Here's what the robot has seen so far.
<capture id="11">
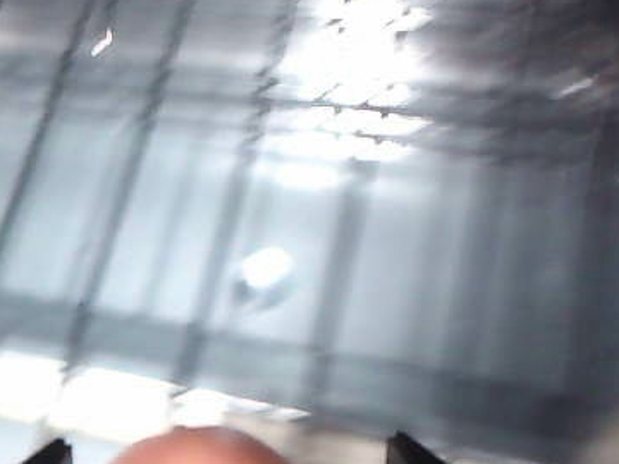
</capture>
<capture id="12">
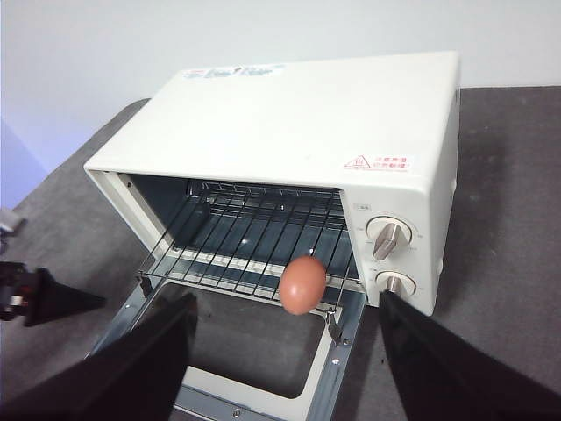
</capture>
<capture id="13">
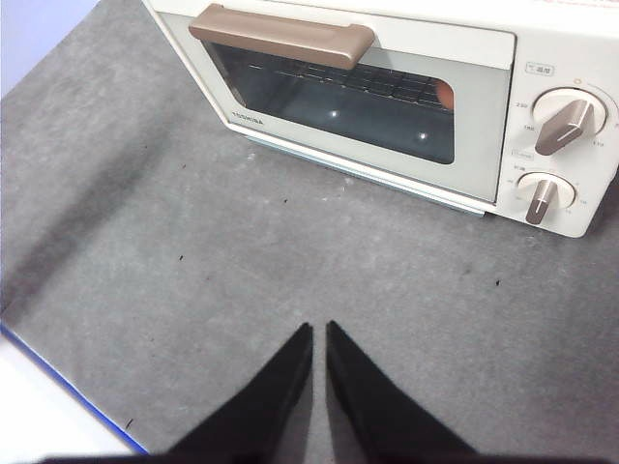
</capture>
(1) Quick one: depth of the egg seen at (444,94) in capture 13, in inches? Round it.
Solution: 11in
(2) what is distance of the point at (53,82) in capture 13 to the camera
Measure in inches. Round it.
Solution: 27in
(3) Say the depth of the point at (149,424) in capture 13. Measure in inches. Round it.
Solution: 15in
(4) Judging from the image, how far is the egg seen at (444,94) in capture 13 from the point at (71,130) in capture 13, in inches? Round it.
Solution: 21in
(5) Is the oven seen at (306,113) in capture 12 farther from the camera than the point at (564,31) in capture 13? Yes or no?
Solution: Yes
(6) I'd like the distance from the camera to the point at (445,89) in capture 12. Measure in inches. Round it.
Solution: 14in
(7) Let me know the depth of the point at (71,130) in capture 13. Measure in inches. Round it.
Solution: 24in
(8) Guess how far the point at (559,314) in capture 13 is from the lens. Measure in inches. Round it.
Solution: 13in
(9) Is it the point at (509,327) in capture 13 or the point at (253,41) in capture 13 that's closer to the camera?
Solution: The point at (253,41) in capture 13
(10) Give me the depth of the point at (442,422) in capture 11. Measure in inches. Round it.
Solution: 8in
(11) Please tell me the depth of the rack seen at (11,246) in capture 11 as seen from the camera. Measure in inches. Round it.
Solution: 9in
